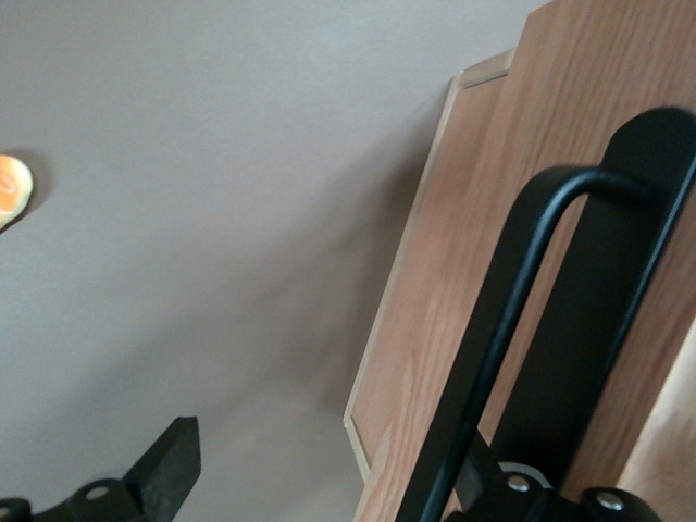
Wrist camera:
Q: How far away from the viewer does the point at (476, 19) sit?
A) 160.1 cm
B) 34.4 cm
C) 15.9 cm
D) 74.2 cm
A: B)
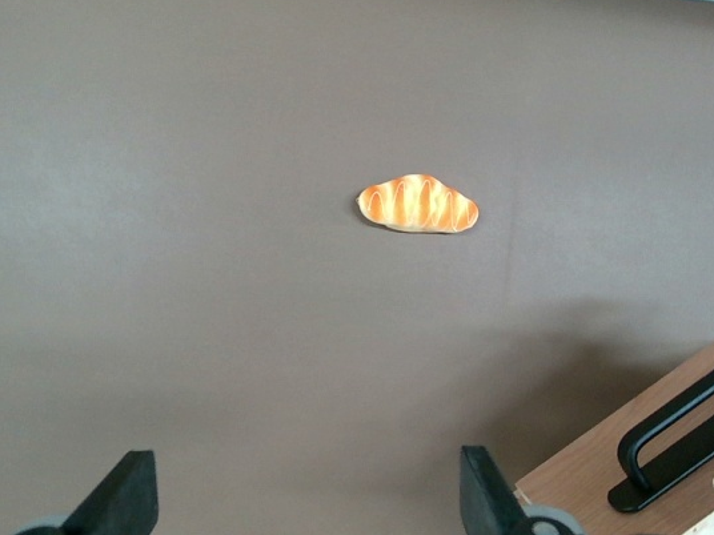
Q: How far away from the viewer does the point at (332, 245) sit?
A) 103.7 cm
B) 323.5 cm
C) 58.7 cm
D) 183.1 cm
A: C)
